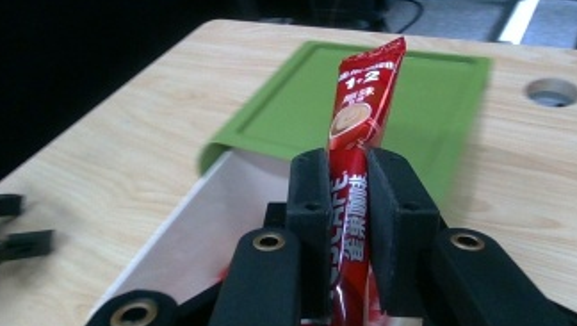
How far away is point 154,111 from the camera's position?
20.75 inches

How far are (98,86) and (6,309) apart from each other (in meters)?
0.94

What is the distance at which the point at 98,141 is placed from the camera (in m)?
0.51

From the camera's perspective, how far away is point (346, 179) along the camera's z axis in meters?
0.10

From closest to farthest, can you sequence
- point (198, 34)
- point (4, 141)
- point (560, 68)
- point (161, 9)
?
point (560, 68)
point (198, 34)
point (4, 141)
point (161, 9)

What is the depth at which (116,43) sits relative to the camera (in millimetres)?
1185

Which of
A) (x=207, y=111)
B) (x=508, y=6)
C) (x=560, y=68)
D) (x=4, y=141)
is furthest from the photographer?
(x=508, y=6)

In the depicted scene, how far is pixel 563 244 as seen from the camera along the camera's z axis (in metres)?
0.27

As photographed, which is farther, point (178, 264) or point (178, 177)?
point (178, 177)

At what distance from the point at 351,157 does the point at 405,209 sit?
36 mm

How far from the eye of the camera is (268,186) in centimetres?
26.9

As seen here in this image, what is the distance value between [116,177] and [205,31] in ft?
1.12

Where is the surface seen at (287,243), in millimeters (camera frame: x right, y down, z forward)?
(0, 15, 72)

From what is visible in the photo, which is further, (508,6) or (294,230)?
(508,6)

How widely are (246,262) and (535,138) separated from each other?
14.40 inches

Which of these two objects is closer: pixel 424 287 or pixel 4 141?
pixel 424 287

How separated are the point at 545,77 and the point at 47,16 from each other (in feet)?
3.65

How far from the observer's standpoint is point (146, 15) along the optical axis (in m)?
1.25

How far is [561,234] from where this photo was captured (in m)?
0.28

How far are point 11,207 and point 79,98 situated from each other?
782 millimetres

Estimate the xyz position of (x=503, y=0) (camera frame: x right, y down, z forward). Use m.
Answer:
(0.946, -0.715, 1.653)

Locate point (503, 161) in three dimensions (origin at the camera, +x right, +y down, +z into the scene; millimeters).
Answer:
(191, -2, 334)

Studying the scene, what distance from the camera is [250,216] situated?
0.27 meters
